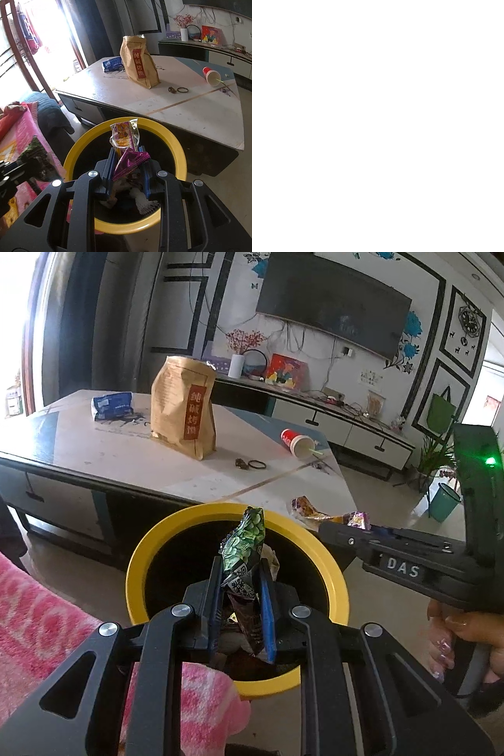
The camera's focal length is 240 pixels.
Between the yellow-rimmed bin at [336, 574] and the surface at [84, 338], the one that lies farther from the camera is the surface at [84, 338].
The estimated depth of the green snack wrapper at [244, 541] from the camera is 118 mm.
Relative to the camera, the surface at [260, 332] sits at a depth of 1629 mm.
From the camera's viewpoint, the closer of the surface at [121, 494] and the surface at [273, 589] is the surface at [273, 589].
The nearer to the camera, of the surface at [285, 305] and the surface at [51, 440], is the surface at [51, 440].
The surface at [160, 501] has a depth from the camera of 477 mm.
